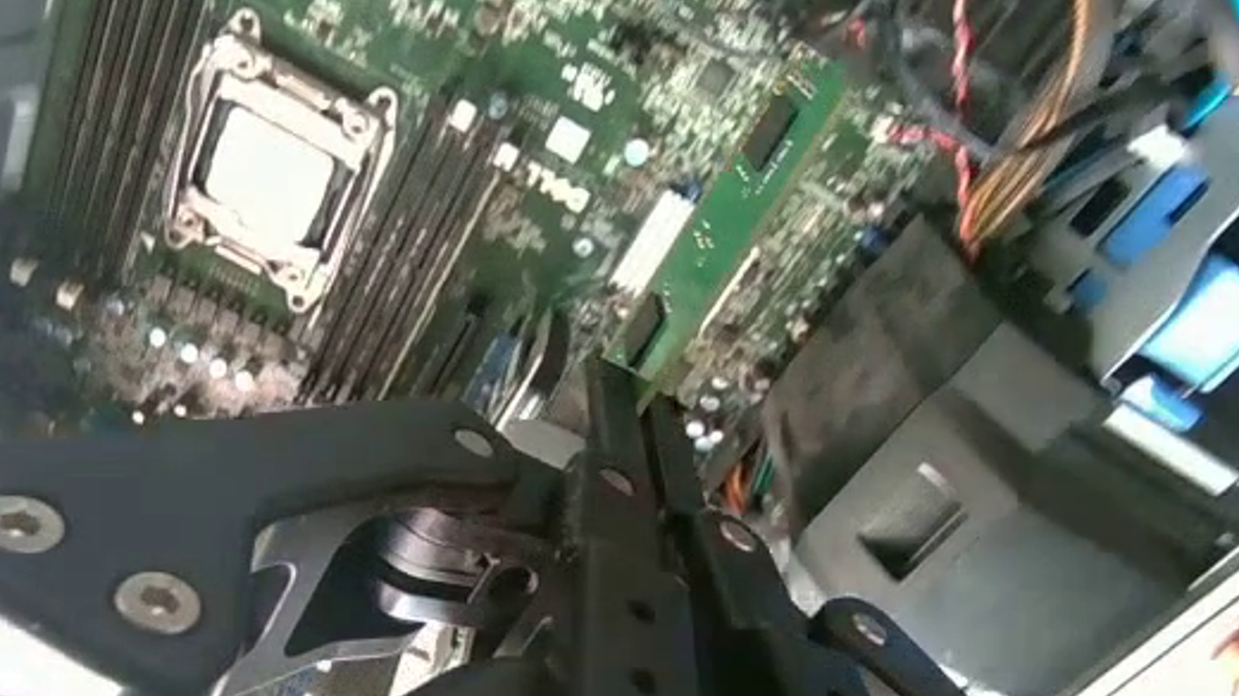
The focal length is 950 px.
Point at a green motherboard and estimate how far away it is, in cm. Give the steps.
Location: (573, 148)
Endpoints: (34, 146), (897, 196)
Apparent span = √((897 - 34)² + (196 - 146)²) = 864 px
True span ≈ 34.2 cm
Depth = focal length · true span / apparent span = 950 · 34.2 / 864 = 37.6 cm
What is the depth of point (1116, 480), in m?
0.26
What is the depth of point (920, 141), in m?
0.35
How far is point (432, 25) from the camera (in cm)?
34.0
